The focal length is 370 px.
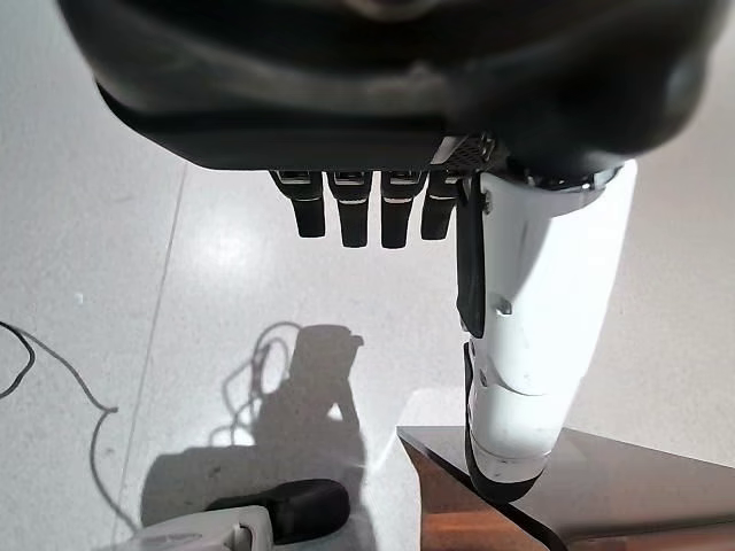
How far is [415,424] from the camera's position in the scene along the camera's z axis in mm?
566

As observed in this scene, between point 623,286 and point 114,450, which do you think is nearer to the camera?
point 114,450

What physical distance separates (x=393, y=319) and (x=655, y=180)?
0.74 metres

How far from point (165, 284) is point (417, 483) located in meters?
0.48

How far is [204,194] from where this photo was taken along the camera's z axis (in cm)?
67.0

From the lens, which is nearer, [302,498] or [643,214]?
[302,498]

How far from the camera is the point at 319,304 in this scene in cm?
61.9

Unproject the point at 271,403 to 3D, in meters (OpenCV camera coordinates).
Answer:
(-0.154, 0.193, 0.543)

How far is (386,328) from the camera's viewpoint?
0.62 meters

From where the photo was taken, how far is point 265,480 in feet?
1.65

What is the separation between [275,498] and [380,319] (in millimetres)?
290

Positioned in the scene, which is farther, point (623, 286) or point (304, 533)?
point (623, 286)

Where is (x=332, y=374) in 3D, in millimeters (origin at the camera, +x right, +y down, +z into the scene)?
(-69, 160, 575)

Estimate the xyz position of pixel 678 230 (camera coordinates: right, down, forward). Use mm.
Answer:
(667, -90, 827)

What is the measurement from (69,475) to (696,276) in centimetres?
113.2

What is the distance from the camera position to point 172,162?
0.69 m

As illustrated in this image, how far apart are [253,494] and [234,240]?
0.39 meters

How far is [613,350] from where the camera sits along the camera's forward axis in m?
0.68

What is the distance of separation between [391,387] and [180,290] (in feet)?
1.19

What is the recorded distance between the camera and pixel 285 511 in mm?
464

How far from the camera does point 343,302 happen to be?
0.63 m
